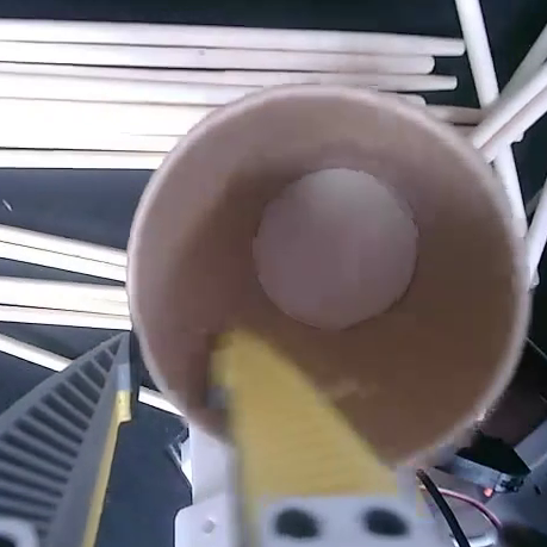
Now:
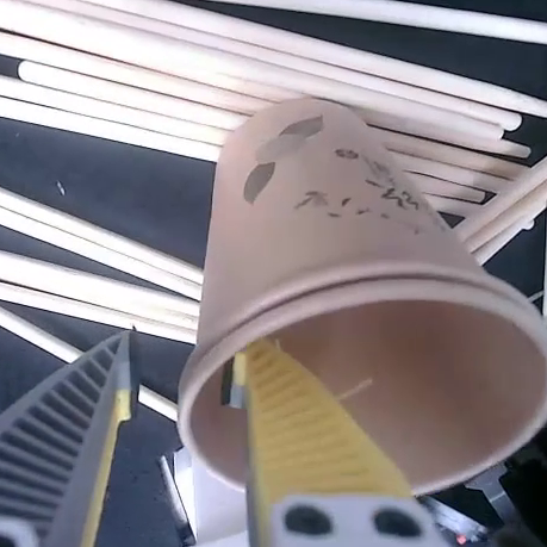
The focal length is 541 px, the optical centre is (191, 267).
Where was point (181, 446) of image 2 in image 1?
[187, 435]
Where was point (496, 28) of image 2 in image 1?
out of view
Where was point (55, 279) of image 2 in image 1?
[26, 293]
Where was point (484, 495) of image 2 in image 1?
[503, 443]
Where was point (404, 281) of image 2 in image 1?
moved
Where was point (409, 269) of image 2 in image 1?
moved
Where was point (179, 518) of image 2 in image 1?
hidden
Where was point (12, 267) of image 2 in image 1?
out of view
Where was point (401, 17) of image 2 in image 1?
out of view
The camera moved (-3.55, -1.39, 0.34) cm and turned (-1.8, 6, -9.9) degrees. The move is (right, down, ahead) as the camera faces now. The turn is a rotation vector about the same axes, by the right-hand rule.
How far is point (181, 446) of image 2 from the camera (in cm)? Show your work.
Same point in image 1: (187, 435)
Lens distortion: small
Without the rotation = (187, 435) rotated by (1.8, -6, 9.9) degrees = (103, 410)
Disparity in x = 103 - 181 = -78 px
Pixels from centre = 103 - 191 = -88 px
Depth = (focal length * move right - pixels from centre * move ahead) / disparity = (541 * (-3.55) - (-88) * 0.34) / (-78) = (-1920.55 - (-29.92)) / (-78) = -1890.63 / (-78) = 24.2 cm
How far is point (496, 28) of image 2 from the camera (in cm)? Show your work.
Same point in image 1: out of view, so can't triangulate
Estimated depth: about 16.5 cm
